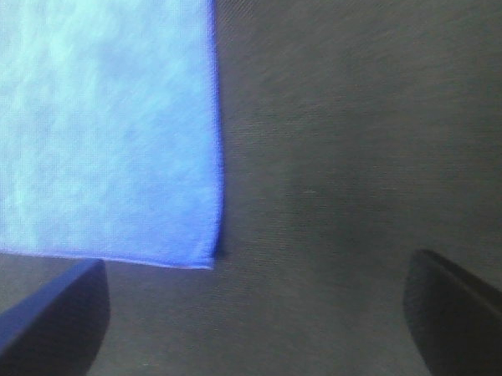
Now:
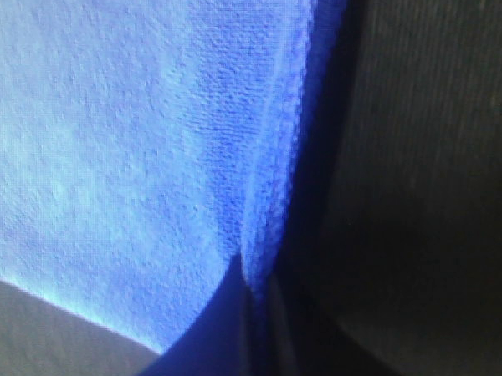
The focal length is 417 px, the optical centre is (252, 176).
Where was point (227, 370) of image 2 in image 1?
on the gripper
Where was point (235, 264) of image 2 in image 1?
on the gripper
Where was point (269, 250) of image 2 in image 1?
moved
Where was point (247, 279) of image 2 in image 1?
on the gripper
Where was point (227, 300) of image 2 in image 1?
on the gripper
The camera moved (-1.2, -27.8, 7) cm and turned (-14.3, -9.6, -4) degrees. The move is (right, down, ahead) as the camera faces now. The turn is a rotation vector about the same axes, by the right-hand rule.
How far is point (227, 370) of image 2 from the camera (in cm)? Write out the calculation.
In image 1: it moves with the camera, so can't triangulate
Depth ≈ 6.5 cm
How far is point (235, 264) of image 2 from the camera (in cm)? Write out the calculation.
In image 1: it moves with the camera, so can't triangulate
Depth ≈ 10.8 cm
